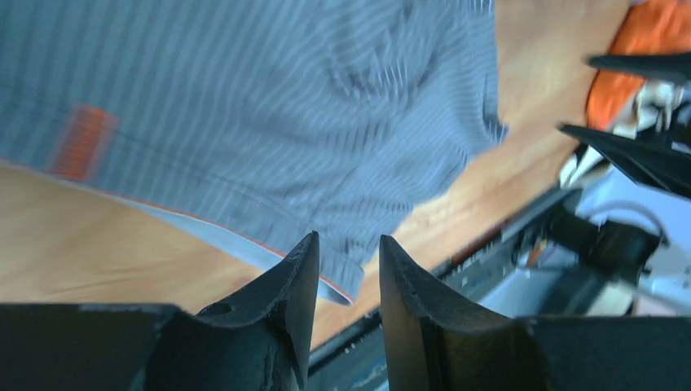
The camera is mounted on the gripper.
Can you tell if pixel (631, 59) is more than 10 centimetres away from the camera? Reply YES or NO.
YES
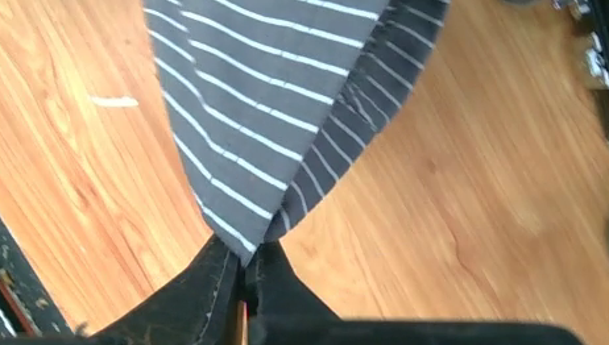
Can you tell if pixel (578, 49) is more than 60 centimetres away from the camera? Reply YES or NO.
NO
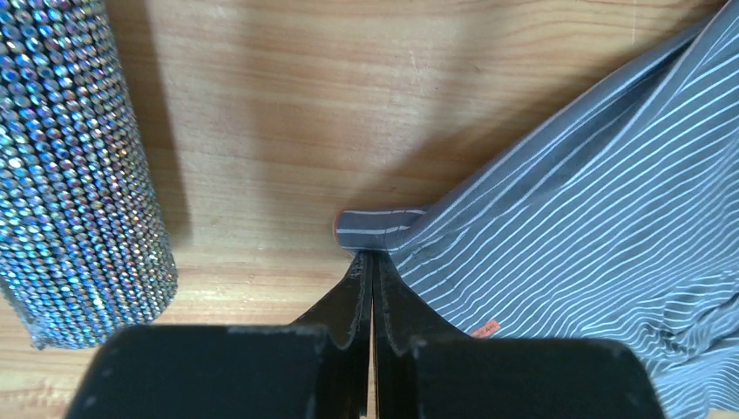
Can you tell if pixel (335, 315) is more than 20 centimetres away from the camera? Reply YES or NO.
NO
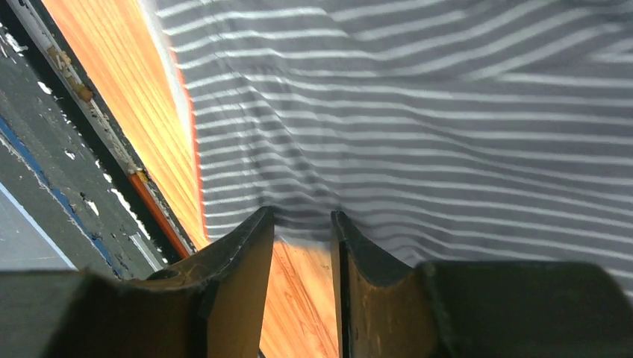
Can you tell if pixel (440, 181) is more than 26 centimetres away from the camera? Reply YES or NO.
NO
